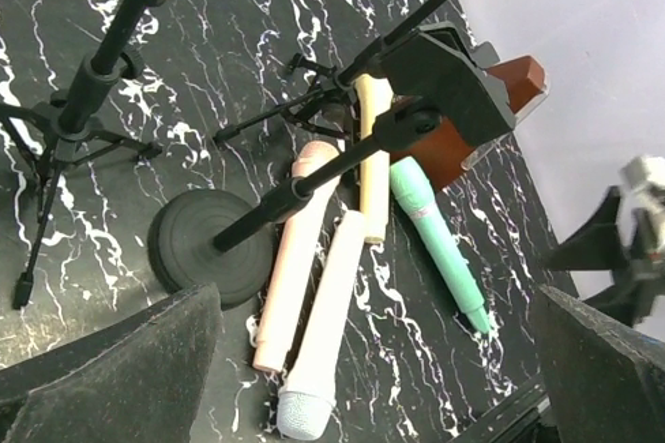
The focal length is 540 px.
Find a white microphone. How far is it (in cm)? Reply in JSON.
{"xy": [307, 397], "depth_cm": 44.1}
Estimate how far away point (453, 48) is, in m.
0.236
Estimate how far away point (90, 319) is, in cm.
39.4
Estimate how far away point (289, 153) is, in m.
0.567
